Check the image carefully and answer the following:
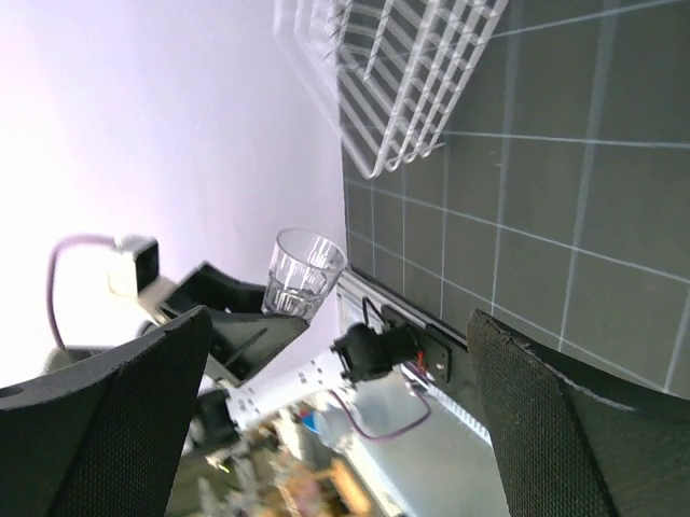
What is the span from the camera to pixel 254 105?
808mm

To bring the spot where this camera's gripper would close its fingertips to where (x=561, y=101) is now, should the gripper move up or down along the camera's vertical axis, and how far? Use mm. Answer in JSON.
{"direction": "up", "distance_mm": 173}

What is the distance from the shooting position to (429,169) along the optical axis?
2.043 ft

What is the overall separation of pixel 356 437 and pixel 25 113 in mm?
998

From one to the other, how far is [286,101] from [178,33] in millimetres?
218

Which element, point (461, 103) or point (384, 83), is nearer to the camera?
point (461, 103)

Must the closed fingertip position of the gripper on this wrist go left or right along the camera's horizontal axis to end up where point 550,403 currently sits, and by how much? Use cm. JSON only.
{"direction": "right", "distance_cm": 4.3}

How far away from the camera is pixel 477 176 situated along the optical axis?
1.772ft

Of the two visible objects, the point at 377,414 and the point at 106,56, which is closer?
the point at 106,56

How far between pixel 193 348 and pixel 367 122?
68.7 cm

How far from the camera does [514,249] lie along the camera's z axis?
50.8cm

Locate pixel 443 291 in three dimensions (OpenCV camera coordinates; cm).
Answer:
(15.0, 5.1, 65.4)

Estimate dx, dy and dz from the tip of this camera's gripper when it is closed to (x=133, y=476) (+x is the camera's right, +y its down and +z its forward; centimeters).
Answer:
(-4.3, 2.9, -6.0)

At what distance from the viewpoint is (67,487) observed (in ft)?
0.229

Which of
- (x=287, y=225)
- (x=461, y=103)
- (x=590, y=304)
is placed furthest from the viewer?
(x=287, y=225)

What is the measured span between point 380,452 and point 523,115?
831 millimetres

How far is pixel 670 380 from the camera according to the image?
1.239 feet

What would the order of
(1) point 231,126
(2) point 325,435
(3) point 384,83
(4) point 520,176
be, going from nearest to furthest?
(4) point 520,176 → (3) point 384,83 → (1) point 231,126 → (2) point 325,435

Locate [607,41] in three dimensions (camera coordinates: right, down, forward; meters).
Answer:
(0.229, -0.190, 0.366)

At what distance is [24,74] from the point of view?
25.33 inches

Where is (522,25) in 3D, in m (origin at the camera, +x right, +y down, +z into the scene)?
(0.183, -0.243, 0.436)

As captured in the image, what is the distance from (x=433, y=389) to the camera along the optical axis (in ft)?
2.375

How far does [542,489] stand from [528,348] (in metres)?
0.030

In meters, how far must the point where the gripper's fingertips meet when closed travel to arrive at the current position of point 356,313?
0.815

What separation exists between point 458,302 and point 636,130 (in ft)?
1.083

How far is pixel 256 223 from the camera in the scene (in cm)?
88.1

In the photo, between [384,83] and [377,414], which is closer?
[384,83]
